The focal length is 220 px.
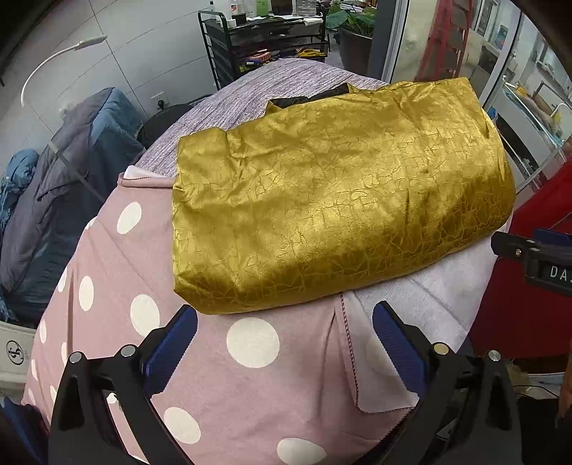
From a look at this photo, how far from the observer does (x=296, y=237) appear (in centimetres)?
19.4

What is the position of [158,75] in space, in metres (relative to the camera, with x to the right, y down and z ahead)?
(-0.655, -0.863, 0.748)

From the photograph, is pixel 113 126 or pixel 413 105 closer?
pixel 413 105

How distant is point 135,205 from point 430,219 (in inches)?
18.45

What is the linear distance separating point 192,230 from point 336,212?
0.143m

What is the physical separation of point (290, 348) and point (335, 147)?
0.754ft

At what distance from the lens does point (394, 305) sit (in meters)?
0.230

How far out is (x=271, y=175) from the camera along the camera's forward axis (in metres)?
0.219

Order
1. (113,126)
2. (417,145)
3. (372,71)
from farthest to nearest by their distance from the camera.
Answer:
(372,71) → (113,126) → (417,145)

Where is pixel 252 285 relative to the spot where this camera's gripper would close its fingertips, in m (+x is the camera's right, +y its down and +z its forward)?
(-0.030, 0.006, 0.069)

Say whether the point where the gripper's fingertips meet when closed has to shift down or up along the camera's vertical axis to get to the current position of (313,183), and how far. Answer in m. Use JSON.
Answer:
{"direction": "up", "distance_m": 0.091}

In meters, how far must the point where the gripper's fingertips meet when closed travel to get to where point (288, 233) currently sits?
0.079

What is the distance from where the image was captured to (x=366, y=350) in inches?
8.66

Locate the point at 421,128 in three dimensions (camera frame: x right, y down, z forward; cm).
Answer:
(15.7, -13.0, 19.2)

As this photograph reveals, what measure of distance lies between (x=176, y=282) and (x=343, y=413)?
247mm

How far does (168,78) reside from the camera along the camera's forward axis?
787 mm

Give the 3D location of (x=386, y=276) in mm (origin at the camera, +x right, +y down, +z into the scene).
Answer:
(113, 38, 222)

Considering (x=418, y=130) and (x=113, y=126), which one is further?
(x=113, y=126)

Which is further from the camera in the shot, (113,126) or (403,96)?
(113,126)

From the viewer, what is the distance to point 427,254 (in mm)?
207

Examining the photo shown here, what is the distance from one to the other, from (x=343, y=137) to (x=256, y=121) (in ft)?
0.393

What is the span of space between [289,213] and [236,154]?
109 mm

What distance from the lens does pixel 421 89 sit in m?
0.214

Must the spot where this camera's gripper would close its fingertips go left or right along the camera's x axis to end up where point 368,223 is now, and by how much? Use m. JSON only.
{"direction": "right", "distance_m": 0.076}

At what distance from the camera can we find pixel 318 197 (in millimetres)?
198

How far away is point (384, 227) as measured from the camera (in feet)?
0.619

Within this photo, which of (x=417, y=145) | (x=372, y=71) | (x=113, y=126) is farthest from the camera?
(x=372, y=71)
